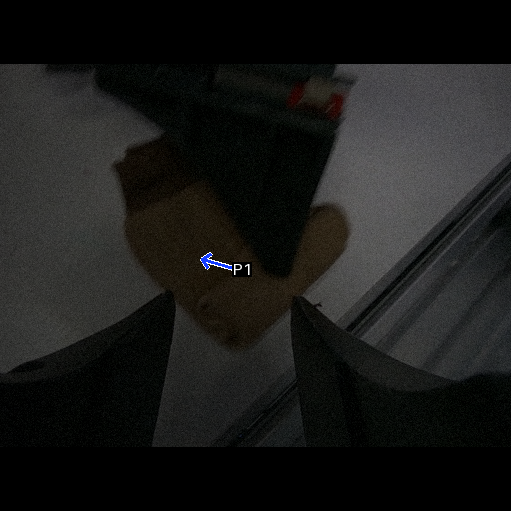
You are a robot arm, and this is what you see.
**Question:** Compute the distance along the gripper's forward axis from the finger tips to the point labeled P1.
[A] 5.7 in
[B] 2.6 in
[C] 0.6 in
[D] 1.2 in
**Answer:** D

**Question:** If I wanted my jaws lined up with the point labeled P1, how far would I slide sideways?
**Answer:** 0.6 in left.

